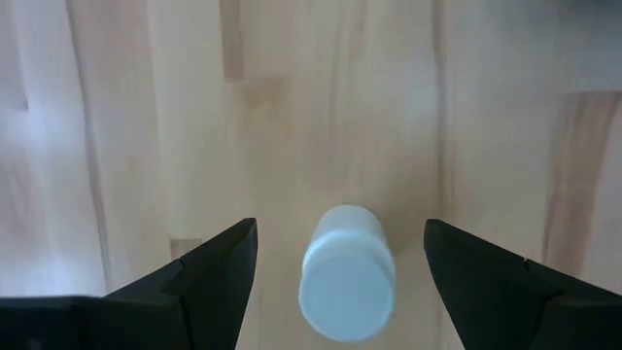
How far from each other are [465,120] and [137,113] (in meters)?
0.19

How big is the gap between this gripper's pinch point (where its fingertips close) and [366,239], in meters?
0.02

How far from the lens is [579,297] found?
0.06 metres

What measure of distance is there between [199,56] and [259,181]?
78 mm

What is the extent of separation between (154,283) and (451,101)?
0.520 ft

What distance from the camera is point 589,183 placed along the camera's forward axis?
16.2 centimetres

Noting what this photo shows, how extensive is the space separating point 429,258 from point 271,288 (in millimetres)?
115

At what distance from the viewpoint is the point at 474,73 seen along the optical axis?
0.16 meters

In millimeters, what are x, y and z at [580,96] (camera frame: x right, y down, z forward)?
(135, -41, 157)

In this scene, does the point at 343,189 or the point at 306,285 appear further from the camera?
the point at 343,189

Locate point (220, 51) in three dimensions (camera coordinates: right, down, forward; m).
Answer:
(-0.052, -0.071, 0.176)

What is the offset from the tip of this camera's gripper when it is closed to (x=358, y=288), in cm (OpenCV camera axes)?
(0.6, 2.0, 0.3)

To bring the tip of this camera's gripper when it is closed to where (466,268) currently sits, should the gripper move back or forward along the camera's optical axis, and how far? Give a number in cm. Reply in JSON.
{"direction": "back", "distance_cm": 2.8}

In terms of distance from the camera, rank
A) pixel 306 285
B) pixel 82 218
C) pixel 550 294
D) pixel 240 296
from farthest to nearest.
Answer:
pixel 82 218 > pixel 306 285 > pixel 240 296 > pixel 550 294

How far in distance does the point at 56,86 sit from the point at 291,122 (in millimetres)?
147

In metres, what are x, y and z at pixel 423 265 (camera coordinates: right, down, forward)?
(0.062, 0.050, 0.178)

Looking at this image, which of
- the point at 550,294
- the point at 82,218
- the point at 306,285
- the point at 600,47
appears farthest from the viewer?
the point at 82,218

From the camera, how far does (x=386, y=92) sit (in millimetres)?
168

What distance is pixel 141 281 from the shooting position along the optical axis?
0.209ft

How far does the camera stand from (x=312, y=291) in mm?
115

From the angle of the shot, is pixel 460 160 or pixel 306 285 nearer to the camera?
pixel 306 285

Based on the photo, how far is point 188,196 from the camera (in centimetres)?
18.9

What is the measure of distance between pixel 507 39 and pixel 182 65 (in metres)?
0.17

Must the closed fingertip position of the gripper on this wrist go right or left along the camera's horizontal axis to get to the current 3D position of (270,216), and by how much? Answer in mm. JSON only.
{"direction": "left", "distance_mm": 35}

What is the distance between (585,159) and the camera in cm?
16.1

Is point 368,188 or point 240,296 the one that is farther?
point 368,188

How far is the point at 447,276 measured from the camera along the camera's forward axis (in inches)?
3.56
